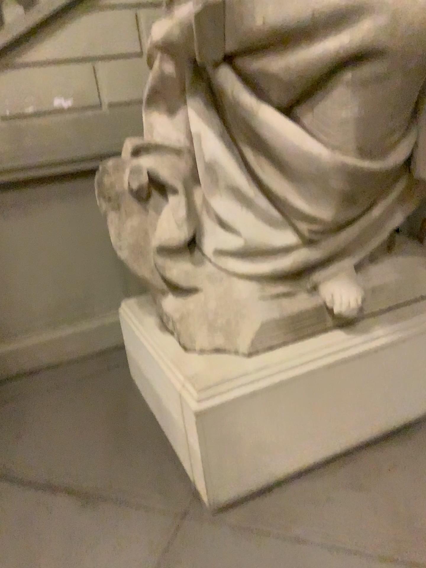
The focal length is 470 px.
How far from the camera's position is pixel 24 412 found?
2568 millimetres

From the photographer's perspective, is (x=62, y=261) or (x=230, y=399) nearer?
(x=230, y=399)

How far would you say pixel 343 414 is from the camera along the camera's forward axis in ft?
6.34

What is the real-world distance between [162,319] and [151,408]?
0.55m

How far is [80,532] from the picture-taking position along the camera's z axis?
5.89 feet

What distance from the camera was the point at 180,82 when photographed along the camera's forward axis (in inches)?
77.7

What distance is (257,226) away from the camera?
6.13ft

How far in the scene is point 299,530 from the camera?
1675 millimetres

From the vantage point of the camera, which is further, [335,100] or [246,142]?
[246,142]

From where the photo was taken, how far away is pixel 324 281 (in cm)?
190

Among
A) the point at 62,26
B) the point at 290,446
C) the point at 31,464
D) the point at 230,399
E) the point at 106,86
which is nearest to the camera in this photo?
the point at 230,399

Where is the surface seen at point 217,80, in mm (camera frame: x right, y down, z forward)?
(20, -717, 1711)

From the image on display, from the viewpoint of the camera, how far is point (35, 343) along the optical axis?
3008 mm

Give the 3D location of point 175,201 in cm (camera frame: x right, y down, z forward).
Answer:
(-15, -32, 199)

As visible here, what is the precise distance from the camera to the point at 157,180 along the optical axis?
207 centimetres

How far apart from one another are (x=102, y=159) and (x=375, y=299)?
6.45 feet

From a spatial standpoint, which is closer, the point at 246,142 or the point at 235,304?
the point at 246,142

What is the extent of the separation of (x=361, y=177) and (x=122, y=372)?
1.80 m

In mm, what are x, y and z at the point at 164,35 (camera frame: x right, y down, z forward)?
(-193, -981, 1911)

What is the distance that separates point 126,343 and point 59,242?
0.87 metres

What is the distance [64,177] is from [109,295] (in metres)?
0.82

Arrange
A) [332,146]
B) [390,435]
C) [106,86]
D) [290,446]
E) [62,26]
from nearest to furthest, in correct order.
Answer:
[332,146], [290,446], [390,435], [62,26], [106,86]

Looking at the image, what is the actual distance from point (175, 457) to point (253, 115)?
1.47 m
